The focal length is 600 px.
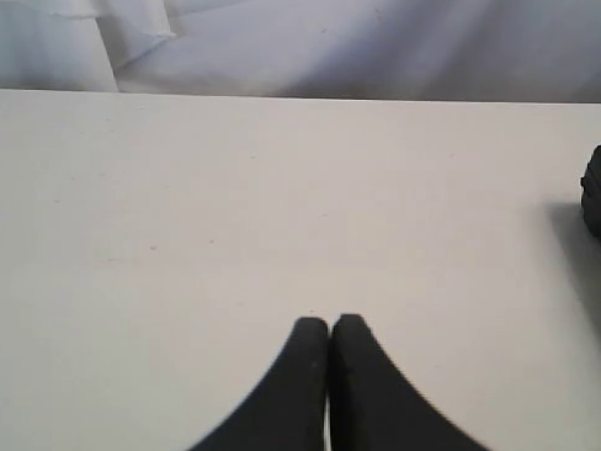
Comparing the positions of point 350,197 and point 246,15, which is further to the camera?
point 246,15

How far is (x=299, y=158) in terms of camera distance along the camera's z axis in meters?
0.569

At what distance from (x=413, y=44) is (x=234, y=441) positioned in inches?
30.89

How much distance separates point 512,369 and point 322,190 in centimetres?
23.0

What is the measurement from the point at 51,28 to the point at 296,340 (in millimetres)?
798

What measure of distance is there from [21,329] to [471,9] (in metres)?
0.637

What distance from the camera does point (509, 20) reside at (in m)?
0.766

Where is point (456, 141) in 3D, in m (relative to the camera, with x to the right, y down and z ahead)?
(0.153, -0.083, 0.589)

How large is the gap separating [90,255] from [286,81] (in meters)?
0.470

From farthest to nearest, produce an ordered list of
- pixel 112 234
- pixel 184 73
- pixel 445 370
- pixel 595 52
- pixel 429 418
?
1. pixel 184 73
2. pixel 595 52
3. pixel 112 234
4. pixel 445 370
5. pixel 429 418

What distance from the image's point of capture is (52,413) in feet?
1.099

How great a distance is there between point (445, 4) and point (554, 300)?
19.53 inches

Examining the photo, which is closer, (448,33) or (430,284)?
(430,284)

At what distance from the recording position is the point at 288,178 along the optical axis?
0.539 meters

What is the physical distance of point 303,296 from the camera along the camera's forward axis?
40.5 centimetres

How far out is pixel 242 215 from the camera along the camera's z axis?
1.608 feet

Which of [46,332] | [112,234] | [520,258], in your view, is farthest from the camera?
[112,234]

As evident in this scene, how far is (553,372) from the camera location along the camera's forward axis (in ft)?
1.127

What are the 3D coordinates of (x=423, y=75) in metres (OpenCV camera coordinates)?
(0.166, -0.203, 0.816)

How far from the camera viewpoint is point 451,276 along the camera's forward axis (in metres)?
0.417

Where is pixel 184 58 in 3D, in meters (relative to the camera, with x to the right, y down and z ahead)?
(-0.161, -0.232, 0.851)

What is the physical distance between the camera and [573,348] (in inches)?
14.13

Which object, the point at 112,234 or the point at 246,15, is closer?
the point at 112,234
